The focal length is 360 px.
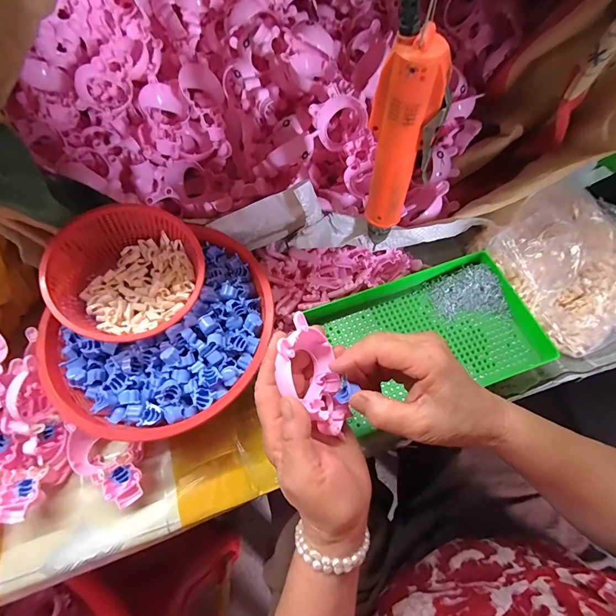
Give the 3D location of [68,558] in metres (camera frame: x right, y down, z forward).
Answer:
(-0.227, 0.237, 0.340)

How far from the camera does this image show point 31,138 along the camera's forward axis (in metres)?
0.418

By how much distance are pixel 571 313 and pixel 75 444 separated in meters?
0.561

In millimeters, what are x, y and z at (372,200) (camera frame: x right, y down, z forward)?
(59, -99, 331)

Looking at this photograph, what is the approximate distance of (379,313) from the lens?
435mm

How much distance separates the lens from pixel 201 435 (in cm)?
38.3

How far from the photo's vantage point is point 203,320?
0.343 metres

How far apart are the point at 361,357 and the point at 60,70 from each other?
515 millimetres

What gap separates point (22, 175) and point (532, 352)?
524 mm

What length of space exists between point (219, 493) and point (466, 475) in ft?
0.918

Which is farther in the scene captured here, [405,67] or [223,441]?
[223,441]

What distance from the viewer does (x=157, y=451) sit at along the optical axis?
1.250 ft

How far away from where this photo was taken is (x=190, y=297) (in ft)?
1.158

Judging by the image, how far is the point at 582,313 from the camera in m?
0.415

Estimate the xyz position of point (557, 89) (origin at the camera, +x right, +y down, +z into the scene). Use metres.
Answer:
(0.294, -0.257, 0.424)

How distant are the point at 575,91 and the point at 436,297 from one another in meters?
0.244

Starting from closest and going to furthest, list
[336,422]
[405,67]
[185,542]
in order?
[405,67] → [336,422] → [185,542]

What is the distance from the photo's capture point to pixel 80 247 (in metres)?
0.354

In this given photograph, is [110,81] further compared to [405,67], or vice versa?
[110,81]

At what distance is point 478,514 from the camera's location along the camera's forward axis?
41.0 cm

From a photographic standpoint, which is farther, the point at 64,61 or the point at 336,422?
the point at 64,61

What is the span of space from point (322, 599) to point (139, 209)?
367mm

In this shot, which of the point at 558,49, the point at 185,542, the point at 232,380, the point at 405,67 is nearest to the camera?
the point at 405,67
